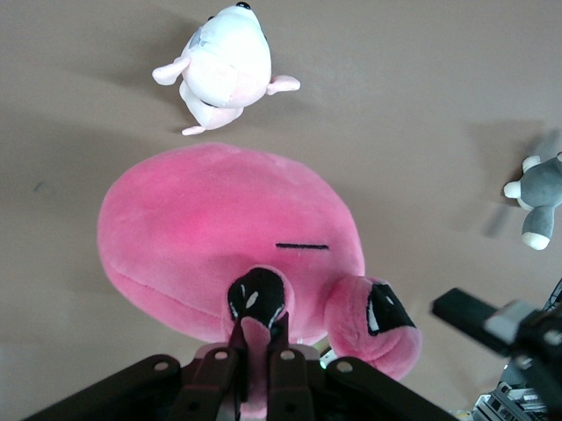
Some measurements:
The surface at x=304, y=96 lies at roughly fifty-seven centimetres from the camera.
In camera coordinates, the surface at x=39, y=107 has a depth of forty-six centimetres.
The range from the camera to the surface at x=320, y=388 is eleven centimetres.
From the viewpoint of this photo, the surface at x=196, y=149 is twenty-one centimetres away.
The surface at x=18, y=359 and the surface at x=236, y=181 differ in depth, and the closer of them is the surface at x=236, y=181.
The distance from the surface at x=196, y=149 to the surface at x=236, y=181 is four centimetres.
The surface at x=299, y=193 has a depth from the camera of twenty-one centimetres.
